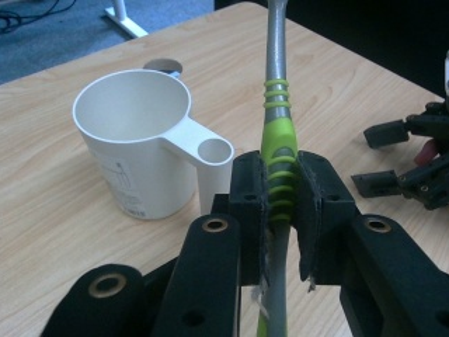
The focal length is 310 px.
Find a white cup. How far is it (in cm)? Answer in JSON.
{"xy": [149, 143], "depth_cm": 18.4}
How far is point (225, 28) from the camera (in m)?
0.479
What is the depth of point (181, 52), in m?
0.425
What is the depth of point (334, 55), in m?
0.458
